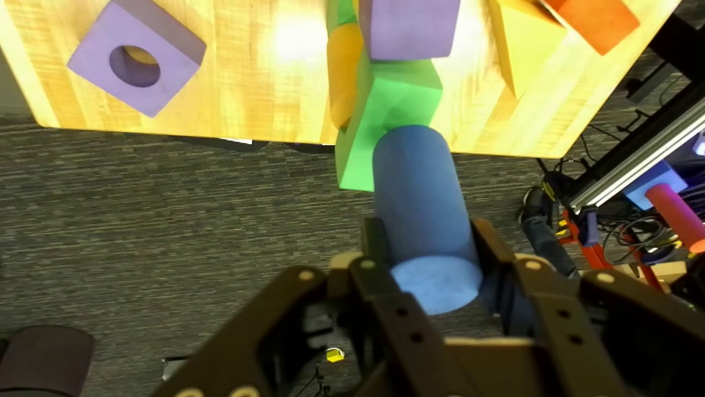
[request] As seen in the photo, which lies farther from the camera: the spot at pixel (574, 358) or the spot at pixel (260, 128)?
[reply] spot at pixel (260, 128)
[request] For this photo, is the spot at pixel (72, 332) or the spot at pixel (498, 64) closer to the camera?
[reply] spot at pixel (498, 64)
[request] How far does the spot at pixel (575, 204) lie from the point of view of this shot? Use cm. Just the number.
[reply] 77.6
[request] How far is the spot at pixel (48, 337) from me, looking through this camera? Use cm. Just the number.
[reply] 306.6
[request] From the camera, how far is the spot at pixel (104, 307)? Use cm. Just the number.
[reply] 291.6
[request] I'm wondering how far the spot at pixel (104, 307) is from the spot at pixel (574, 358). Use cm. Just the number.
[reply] 346.2
